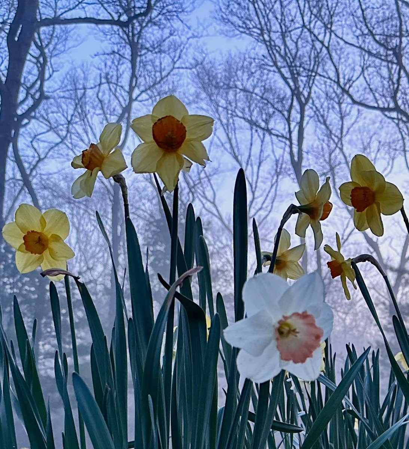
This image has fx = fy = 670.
Depth to the yellow daffodil at (x=170, y=141), please. (in inches)

about 25.6 in

What does the yellow petal at (x=170, y=169) measure across in inches?

about 0.9 in

For the flower petal at (x=251, y=333) and the yellow petal at (x=170, y=169), whose distance to the camera is larger?

the yellow petal

How much length does the yellow petal at (x=170, y=169) have in inches?

about 1.4 in

How wide is the flower petal at (x=251, y=333), for grasping purposes in inches?

about 1.1 in

